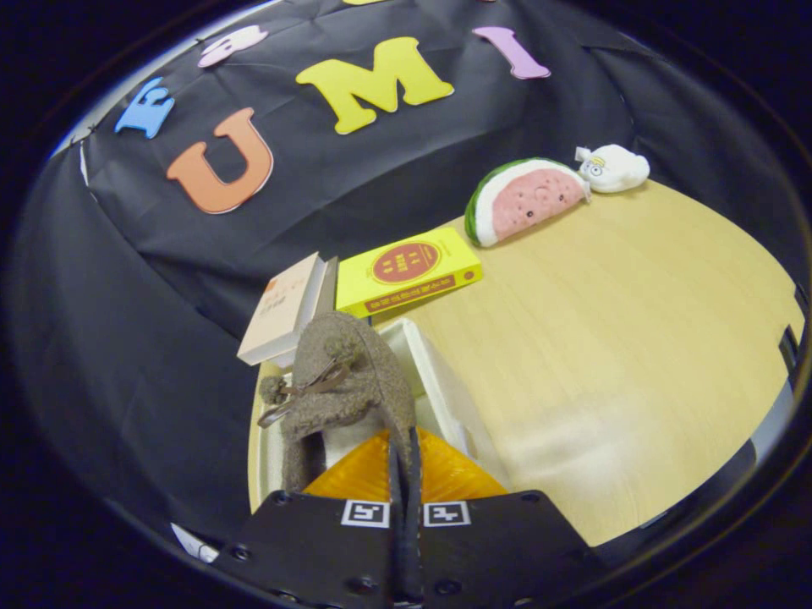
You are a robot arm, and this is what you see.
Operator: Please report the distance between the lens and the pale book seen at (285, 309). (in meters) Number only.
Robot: 0.478
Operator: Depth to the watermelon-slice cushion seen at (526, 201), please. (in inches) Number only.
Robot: 18.2
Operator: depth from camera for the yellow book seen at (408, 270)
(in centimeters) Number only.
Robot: 48.9
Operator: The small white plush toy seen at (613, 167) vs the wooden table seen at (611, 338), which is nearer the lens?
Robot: wooden table
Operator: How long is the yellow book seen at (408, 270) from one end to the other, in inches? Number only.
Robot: 10.6
